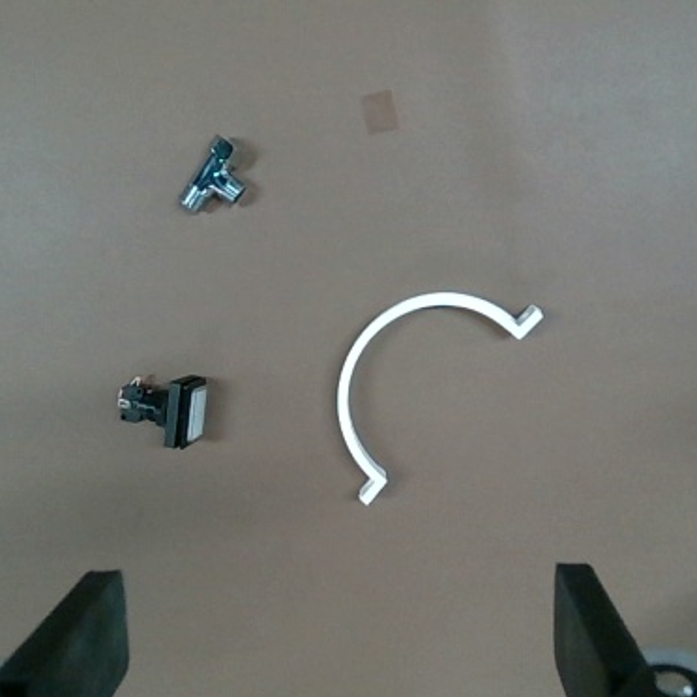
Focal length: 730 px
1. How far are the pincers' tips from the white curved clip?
40.1 cm.
